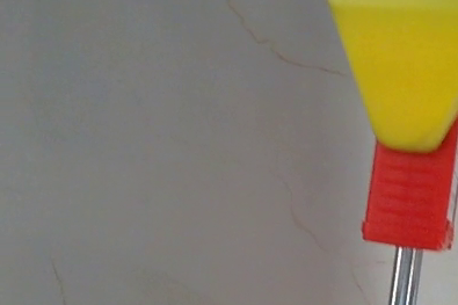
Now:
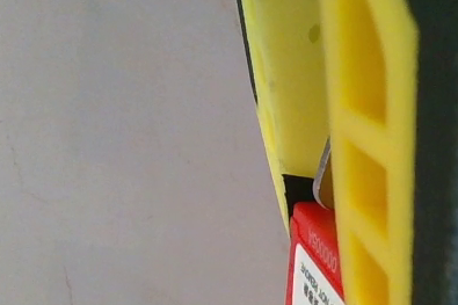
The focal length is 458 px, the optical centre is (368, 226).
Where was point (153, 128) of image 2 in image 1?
[143, 110]
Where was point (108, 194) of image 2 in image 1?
[96, 180]
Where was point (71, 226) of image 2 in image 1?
[55, 216]
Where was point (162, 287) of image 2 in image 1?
[168, 272]
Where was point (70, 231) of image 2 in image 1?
[54, 221]
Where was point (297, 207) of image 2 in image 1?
moved
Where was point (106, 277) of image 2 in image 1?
[101, 267]
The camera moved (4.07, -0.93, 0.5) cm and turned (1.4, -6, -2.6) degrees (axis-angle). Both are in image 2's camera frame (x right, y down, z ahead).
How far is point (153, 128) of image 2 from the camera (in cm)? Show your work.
In image 1: (143, 110)
Lens distortion: small
Corrected for the turn = (143, 110) rotated by (-1.4, 6, 2.6) degrees = (206, 118)
Disparity in x = 206 - 153 = 53 px
Pixels from centre = 206 - 368 = -162 px
Depth = (focal length * move right - pixels from centre * move ahead) / disparity = (458 * 4.07 - (-162) * 0.5) / 53 = (1864.06 - (-81)) / 53 = 1945.06 / 53 = 36.7 cm
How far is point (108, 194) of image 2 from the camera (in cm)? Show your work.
In image 1: (96, 180)
Lens distortion: small
Corrected for the turn = (96, 180) rotated by (-1.4, 6, 2.6) degrees = (160, 183)
Disparity in x = 160 - 108 = 52 px
Pixels from centre = 160 - 368 = -208 px
Depth = (focal length * move right - pixels from centre * move ahead) / disparity = (458 * 4.07 - (-208) * 0.5) / 52 = (1864.06 - (-104)) / 52 = 1968.06 / 52 = 37.8 cm
